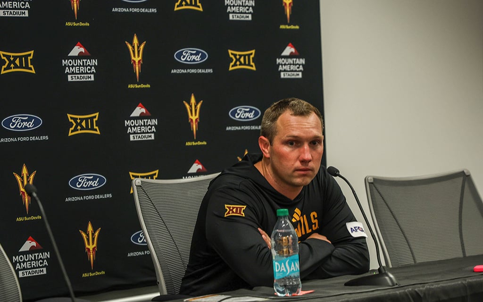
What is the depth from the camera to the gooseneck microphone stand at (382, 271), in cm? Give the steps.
Opposite edges: (328, 166), (384, 286)
Real span across the view ≈ 30.7 cm
Span in pixels = sqrt((384 - 328)^2 + (286 - 166)^2) = 132 px
Focal length ≈ 1220 px
Distance from the camera = focal length * real span / span in pixels = 1220 * 30.7 / 132 = 283.7 cm
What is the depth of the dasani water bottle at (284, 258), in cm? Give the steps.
Opposite edges: (282, 208), (288, 296)
Real span across the view ≈ 20.8 cm
Span in pixels = sqrt((288 - 282)^2 + (296 - 208)^2) = 88 px
Distance from the camera = focal length * real span / span in pixels = 1220 * 20.8 / 88 = 288.4 cm
